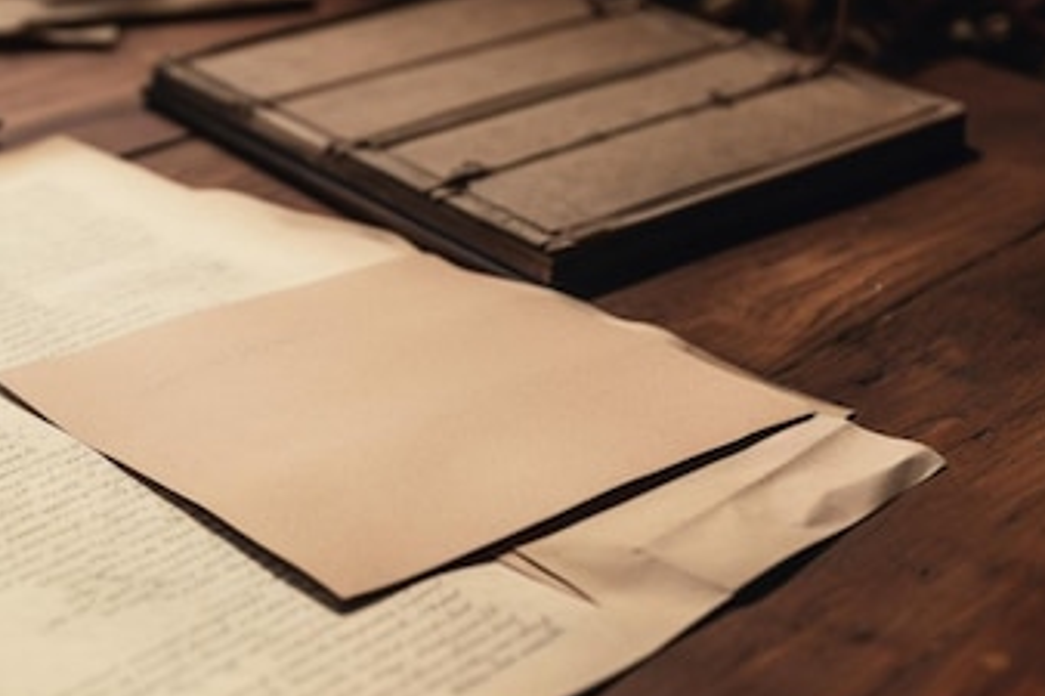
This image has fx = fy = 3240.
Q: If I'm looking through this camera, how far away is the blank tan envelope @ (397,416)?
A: 0.806 metres from the camera.
